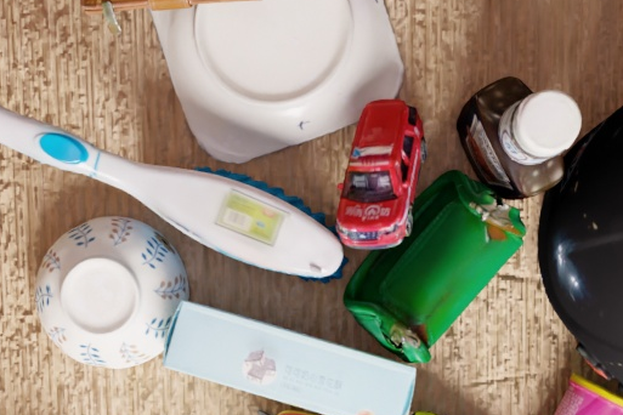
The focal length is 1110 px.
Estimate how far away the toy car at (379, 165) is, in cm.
77.0
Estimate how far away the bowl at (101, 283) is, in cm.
80.4
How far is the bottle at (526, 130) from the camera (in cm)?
71.9
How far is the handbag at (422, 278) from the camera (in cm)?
76.9
